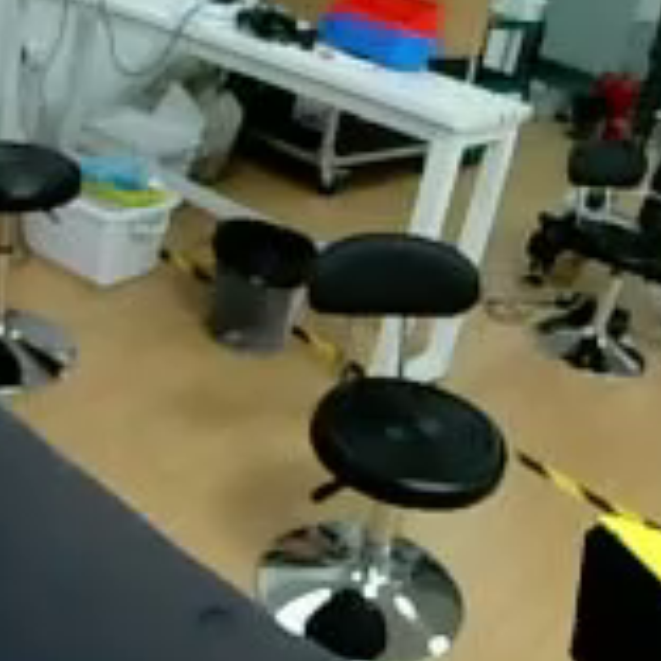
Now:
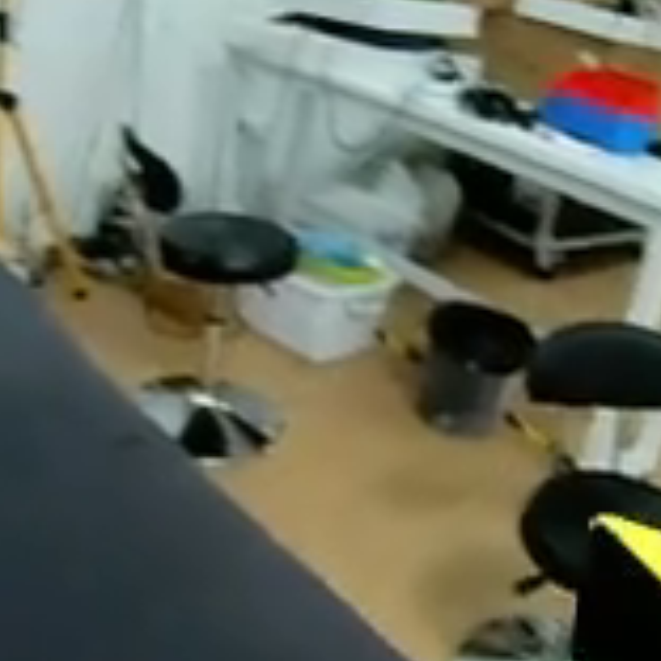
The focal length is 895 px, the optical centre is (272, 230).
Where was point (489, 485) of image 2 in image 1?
[280, 397]
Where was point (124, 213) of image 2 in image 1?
out of view
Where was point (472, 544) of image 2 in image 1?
[268, 456]
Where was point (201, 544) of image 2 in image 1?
out of view
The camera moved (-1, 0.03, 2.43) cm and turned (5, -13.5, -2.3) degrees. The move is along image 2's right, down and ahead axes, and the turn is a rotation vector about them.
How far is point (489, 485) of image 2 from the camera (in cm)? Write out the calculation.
Match in image 1: (280, 397)
Lens distortion: too large to triangulate
Depth by eye ≈ 192.3 cm
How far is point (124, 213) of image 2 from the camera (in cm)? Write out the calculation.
Match in image 1: out of view, so can't triangulate
Depth by eye ≈ 280.7 cm
